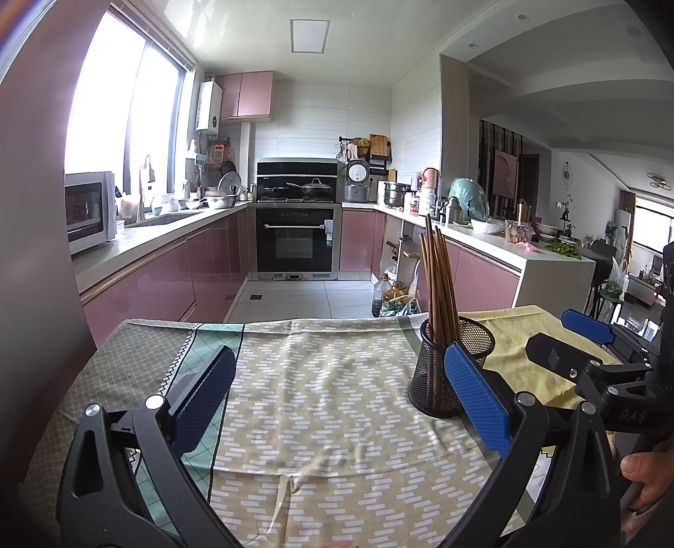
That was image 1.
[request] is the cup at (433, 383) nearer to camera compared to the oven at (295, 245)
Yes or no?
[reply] yes
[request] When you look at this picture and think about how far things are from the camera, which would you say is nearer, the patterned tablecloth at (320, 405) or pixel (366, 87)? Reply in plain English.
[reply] Closer: the patterned tablecloth at (320, 405)
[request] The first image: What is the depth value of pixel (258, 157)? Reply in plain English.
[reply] That's 2.65 meters.
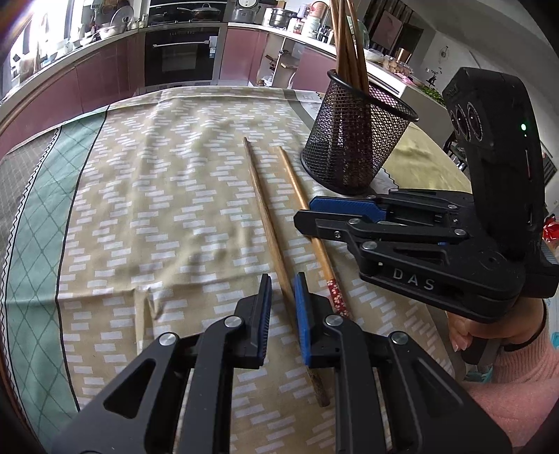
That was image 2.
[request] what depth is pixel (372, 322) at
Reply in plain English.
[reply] Depth: 0.13 meters.
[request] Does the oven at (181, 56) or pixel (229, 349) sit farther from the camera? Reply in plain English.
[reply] The oven at (181, 56) sits farther back.
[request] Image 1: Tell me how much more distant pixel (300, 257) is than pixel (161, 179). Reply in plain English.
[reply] The gap is 0.78 meters.
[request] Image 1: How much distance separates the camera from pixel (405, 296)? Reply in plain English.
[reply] That's 1.63 meters.
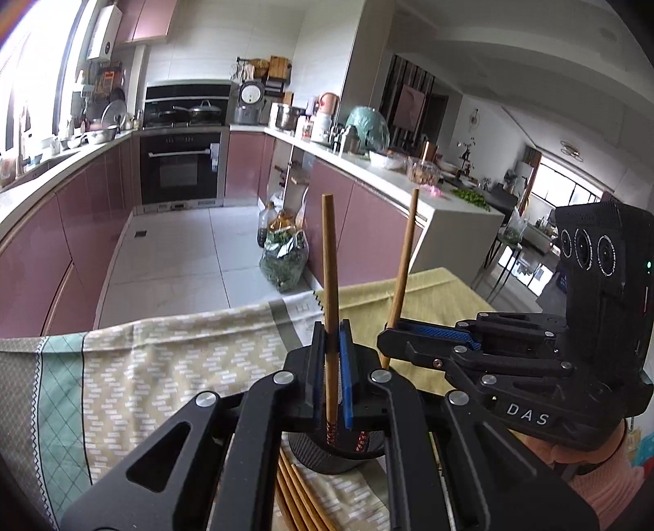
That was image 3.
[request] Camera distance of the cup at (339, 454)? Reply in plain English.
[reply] I'd say 0.12 meters.
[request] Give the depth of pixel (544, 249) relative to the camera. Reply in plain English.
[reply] Looks like 3.26 meters.
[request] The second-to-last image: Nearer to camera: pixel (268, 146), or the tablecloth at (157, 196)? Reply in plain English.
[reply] The tablecloth at (157, 196) sits closer.
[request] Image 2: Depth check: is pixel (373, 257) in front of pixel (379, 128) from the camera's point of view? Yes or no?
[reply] yes
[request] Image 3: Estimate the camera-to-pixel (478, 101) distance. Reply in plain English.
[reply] 3.48 meters or so.
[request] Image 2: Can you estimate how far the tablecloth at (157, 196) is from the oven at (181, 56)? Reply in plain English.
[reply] About 2.32 meters.
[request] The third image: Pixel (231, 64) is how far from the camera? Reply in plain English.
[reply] Pixel (231, 64) sits about 1.84 meters away.
